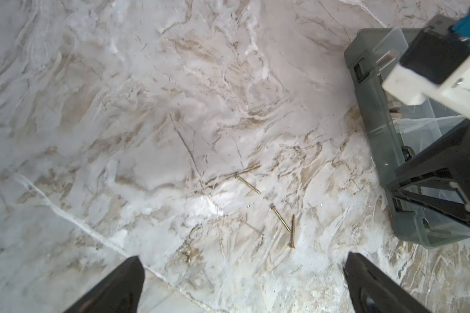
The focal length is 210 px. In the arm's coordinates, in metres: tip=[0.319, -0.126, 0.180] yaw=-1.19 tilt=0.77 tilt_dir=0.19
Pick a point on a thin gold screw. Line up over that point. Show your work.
Thin gold screw: pixel (238, 177)
Going straight down, the gripper lands at: (219, 235)
Error right in the picture ≈ 0.022 m
Error up in the picture ≈ 0.066 m
Picture right, in the arm's axes = (cos(yaw), sin(yaw)) = (cos(-1.19), sin(-1.19)) = (0.372, -0.928)
Picture up, in the arm's axes = (-sin(yaw), cos(yaw)) = (0.928, 0.372)
Move = error right · picture right + error up · picture up = 0.022 · (0.372, -0.928) + 0.066 · (0.928, 0.372) = (0.069, 0.004) m
Goal = tip + move = (0.319, -0.126) + (0.069, 0.004) = (0.388, -0.122) m
Distance to move = √(0.069² + 0.004²) = 0.069 m
Lined up already (within 0.02 m)? 0.069 ≥ 0.02, so no
